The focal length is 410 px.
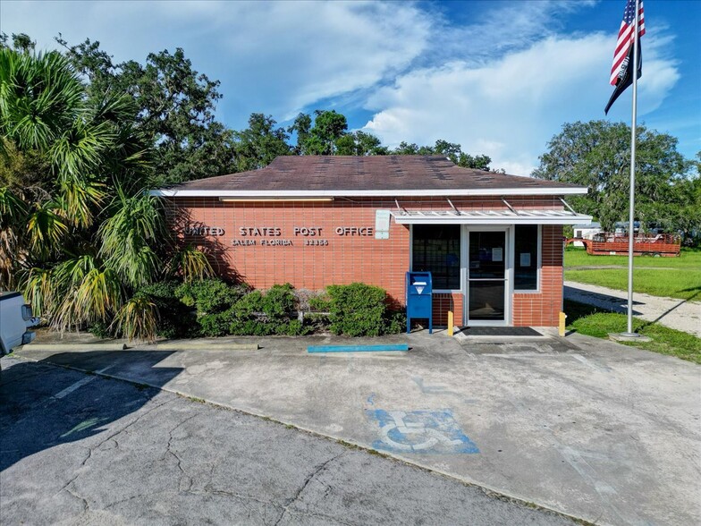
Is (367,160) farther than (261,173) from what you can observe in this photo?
Yes

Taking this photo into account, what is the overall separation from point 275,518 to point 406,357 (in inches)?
172

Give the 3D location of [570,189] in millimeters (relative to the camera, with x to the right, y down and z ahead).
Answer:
(4683, -1567, 8805)

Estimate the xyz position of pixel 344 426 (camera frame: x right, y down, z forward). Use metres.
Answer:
(-0.07, 1.88, 4.77)

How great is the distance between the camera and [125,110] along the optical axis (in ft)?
31.0

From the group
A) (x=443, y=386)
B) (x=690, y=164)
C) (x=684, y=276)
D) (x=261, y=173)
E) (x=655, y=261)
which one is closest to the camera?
(x=443, y=386)

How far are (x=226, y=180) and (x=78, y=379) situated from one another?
18.3 ft

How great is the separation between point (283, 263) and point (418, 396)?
5.00 m

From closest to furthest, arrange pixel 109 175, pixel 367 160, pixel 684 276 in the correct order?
1. pixel 109 175
2. pixel 367 160
3. pixel 684 276

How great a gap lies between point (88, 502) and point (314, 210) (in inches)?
274

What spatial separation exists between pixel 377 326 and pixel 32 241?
6.83 m

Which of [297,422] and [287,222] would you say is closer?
[297,422]

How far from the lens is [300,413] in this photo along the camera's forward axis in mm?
5098

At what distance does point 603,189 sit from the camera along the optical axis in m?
45.8

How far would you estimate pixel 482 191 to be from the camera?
9.04 meters

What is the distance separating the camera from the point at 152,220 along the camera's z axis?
27.6 ft

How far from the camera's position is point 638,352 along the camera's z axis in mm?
7652

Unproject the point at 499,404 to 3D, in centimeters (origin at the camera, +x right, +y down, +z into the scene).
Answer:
(193, 184, 537)

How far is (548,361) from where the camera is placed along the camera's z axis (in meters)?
7.11

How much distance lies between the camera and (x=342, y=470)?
12.9 feet

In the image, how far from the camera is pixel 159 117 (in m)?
23.3

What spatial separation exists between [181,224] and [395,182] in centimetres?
504

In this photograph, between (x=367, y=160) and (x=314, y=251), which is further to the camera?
(x=367, y=160)
